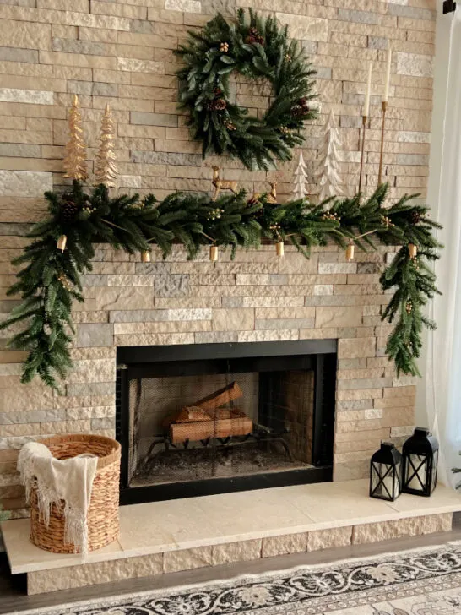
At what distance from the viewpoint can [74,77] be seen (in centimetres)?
260

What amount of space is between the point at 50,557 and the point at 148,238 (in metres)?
1.16

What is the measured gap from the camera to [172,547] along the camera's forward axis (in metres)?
2.53

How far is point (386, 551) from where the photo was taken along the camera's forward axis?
2818mm

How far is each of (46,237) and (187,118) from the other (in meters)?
0.75

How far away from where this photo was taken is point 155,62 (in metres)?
2.68

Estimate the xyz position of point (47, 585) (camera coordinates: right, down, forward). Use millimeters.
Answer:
(-623, 947, 2406)

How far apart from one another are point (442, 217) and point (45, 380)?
187 centimetres

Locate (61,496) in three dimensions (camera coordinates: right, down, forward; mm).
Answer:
(-578, 644, 2412)

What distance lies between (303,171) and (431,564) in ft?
5.31

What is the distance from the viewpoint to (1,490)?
8.79 ft

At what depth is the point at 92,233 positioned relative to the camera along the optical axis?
96.7 inches

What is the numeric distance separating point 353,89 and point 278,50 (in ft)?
1.36

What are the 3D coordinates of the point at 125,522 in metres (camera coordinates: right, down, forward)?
(-0.40, 0.82, 2.71)

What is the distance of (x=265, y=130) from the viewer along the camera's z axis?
9.06 ft

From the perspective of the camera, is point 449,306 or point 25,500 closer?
point 25,500

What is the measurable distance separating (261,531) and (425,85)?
6.65ft

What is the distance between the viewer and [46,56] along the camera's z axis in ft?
8.37

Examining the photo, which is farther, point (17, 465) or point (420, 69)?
point (420, 69)

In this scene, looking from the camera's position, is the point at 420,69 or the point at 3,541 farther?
the point at 420,69

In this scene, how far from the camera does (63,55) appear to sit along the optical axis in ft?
8.45
